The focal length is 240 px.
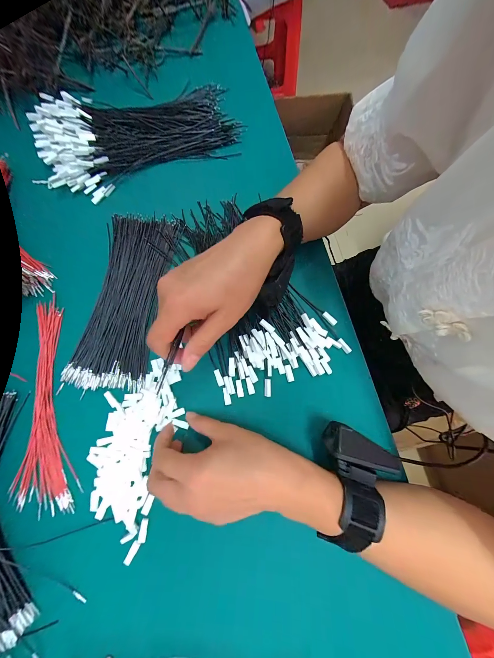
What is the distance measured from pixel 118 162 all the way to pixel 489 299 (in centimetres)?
44.3

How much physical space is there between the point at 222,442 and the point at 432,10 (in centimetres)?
32.5

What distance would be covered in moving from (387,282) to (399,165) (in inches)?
4.56

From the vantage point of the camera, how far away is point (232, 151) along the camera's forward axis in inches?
13.85

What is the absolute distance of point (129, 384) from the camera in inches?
10.83

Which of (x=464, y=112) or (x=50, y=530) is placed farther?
(x=50, y=530)

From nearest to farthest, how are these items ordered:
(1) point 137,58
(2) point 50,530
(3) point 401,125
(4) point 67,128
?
(3) point 401,125 → (2) point 50,530 → (4) point 67,128 → (1) point 137,58

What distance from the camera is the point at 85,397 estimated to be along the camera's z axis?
0.272 meters

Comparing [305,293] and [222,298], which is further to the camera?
[305,293]

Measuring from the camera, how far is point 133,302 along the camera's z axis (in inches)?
11.57

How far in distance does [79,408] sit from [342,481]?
11.21 inches

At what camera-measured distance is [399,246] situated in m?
0.240

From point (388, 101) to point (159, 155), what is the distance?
29.1 centimetres

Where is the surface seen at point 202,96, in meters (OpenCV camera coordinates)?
(-0.067, -0.350, 0.356)

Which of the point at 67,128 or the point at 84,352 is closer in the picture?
the point at 84,352

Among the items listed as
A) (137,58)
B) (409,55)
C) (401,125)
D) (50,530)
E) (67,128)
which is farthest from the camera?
(137,58)

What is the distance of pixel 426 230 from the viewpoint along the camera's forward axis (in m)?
0.208

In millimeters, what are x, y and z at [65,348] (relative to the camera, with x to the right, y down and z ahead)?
(-219, 23, 285)

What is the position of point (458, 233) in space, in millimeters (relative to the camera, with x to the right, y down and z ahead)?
(172, -77, 192)

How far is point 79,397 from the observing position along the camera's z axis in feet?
0.892

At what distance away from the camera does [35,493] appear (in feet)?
0.819

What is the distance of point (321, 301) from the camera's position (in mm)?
300

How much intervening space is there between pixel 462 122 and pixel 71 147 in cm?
42.1
